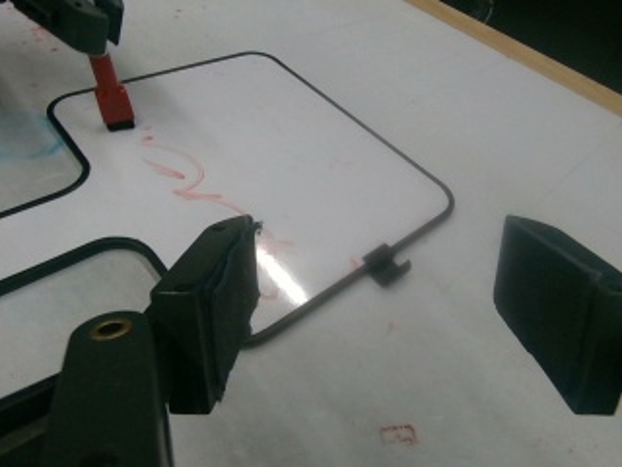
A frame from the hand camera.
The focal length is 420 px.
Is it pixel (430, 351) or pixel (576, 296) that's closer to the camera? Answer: Pixel (576, 296).
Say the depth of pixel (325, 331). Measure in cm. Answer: 18.2 cm.
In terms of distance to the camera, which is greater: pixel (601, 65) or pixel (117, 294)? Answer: Pixel (601, 65).
